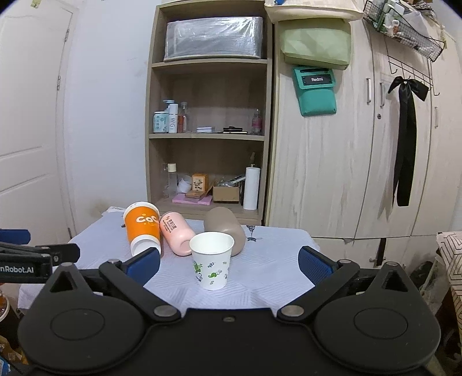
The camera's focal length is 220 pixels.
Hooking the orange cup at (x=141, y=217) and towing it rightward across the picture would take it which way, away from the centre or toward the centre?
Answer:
toward the centre
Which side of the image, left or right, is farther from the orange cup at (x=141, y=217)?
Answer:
right
